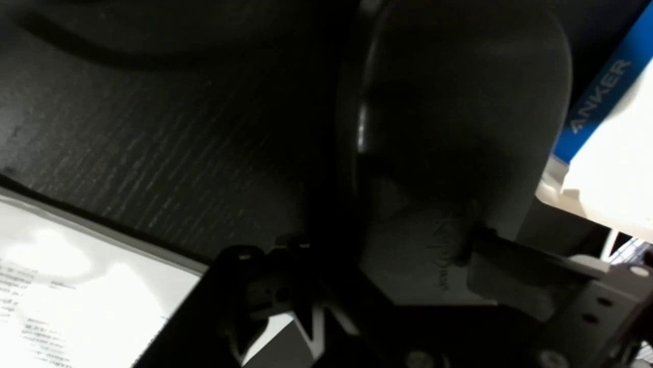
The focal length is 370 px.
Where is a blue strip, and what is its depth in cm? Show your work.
Pixel: (629, 60)
Edge pixels: (597, 74), (623, 94)
Apparent size = sqrt((623 - 597)^2 + (94 - 74)^2) = 33 px
Physical size: about 1.3 cm
Distance = focal length * physical size / apparent size = 370 * 1.3 / 33 = 14.6 cm
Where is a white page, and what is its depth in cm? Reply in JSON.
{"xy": [92, 295], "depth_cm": 16.9}
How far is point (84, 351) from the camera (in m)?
0.187
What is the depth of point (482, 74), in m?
0.122
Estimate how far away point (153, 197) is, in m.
0.152
